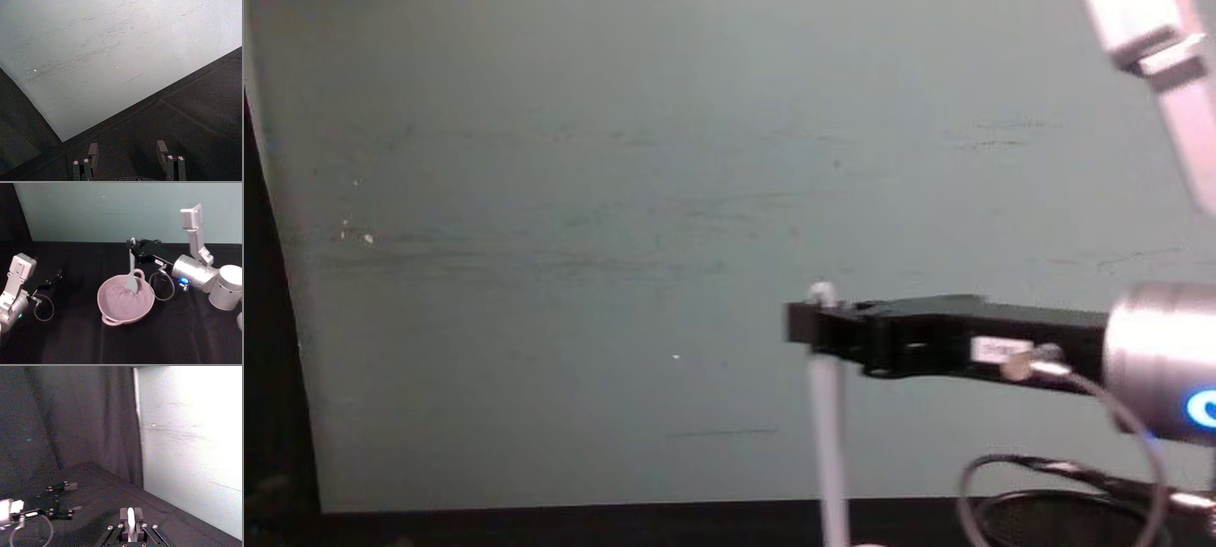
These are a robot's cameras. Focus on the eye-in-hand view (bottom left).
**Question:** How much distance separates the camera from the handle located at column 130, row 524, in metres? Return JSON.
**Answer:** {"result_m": 0.142}

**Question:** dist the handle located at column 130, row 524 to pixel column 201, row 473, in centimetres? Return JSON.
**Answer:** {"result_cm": 65.2}

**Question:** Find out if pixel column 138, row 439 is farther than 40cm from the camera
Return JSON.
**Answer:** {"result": true}

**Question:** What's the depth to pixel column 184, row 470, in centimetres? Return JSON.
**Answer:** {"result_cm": 74.2}

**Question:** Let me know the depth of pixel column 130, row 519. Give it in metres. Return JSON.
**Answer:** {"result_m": 0.145}

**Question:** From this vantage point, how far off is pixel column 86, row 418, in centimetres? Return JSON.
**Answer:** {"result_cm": 79.7}

